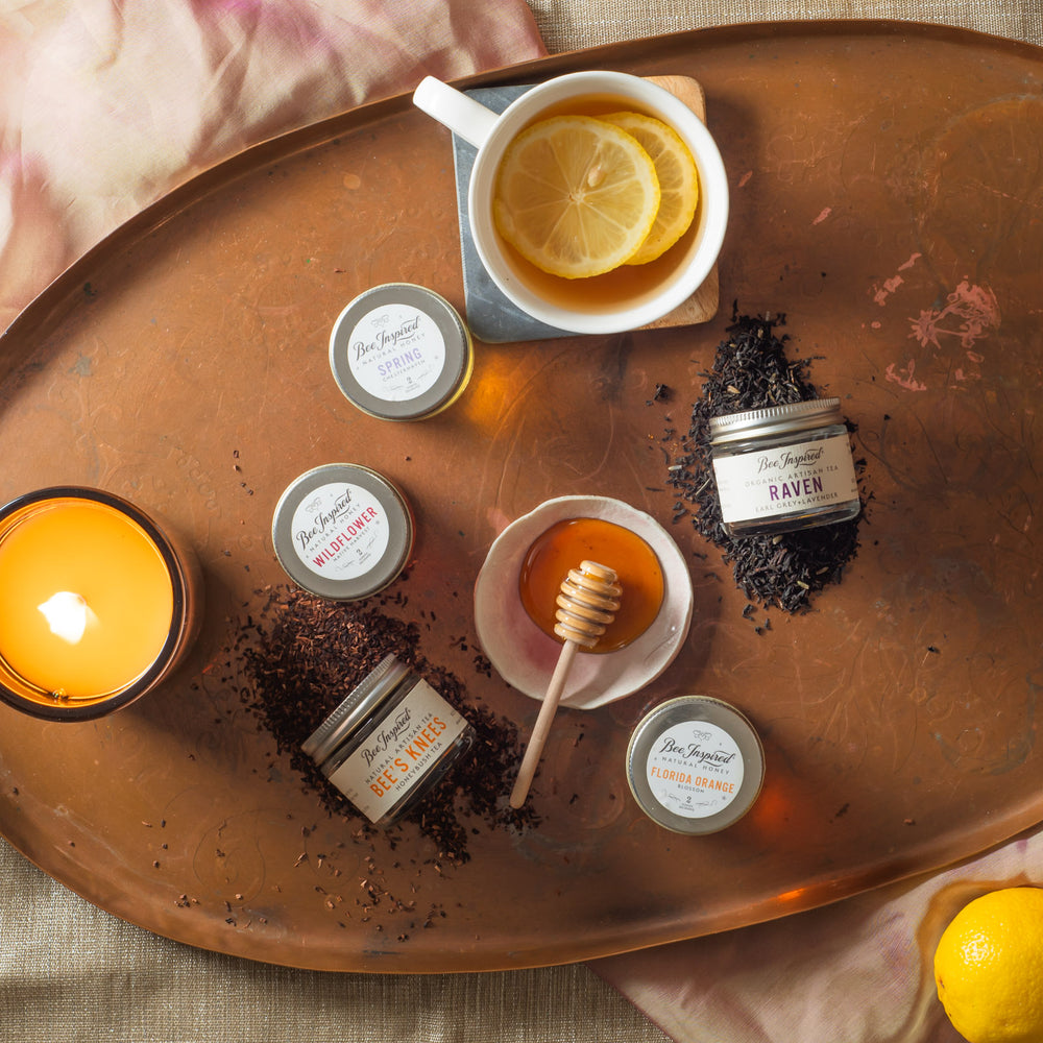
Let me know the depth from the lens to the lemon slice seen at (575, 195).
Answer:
512 millimetres
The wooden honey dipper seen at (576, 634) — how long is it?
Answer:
95 millimetres
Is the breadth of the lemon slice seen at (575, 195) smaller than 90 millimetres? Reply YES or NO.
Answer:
YES
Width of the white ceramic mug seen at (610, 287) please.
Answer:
93 millimetres
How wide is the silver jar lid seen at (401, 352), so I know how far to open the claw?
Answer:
55 millimetres
